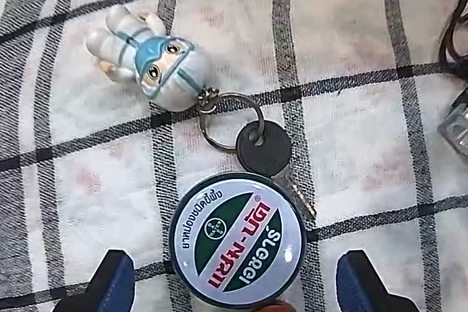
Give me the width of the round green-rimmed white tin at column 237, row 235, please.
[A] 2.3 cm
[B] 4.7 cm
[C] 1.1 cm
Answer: B
